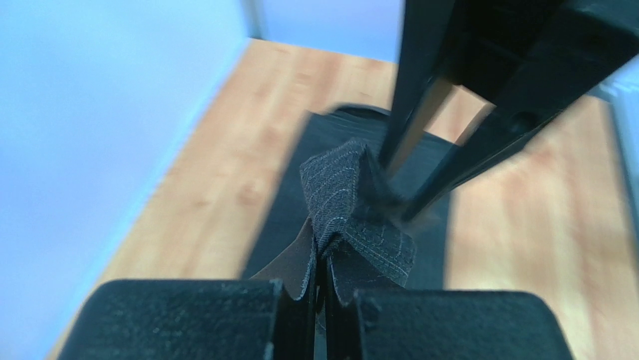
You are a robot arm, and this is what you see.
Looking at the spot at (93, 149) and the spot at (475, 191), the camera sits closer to the spot at (93, 149).
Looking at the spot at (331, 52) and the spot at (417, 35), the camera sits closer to the spot at (417, 35).
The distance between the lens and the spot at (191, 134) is twenty-two inches.
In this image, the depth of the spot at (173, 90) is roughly twenty-one inches.
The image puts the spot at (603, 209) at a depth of nineteen inches.
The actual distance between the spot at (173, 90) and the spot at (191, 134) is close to three inches.
